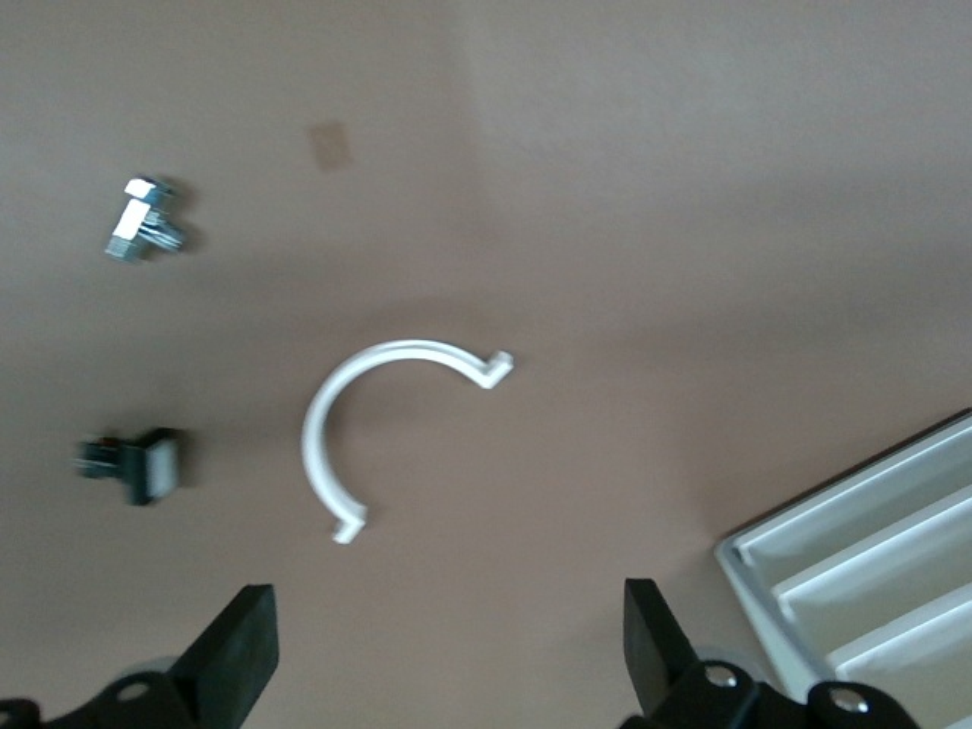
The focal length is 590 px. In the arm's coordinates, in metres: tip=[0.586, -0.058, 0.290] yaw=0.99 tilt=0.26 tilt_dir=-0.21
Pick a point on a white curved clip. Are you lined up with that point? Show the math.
White curved clip: pixel (483, 372)
Spot straight below the gripper: (437, 326)
Gap right in the image ≈ 0.033 m
Gap up in the image ≈ -0.034 m
Image right, in the arm's axes = (cos(yaw), sin(yaw)) = (cos(0.99), sin(0.99)) = (0.549, 0.836)
Image up, in the arm's axes = (-sin(yaw), cos(yaw)) = (-0.836, 0.549)
Move = gap right · image right + gap up · image up = 0.033 · (0.549, 0.836) + (-0.034) · (-0.836, 0.549) = (0.047, 0.009) m
Goal = tip + move = (0.586, -0.058) + (0.047, 0.009) = (0.633, -0.049) m
Length of the move = √(0.047² + 0.009²) = 0.048 m
Lined up (within 0.02 m)? 0.048 ≥ 0.02, so no
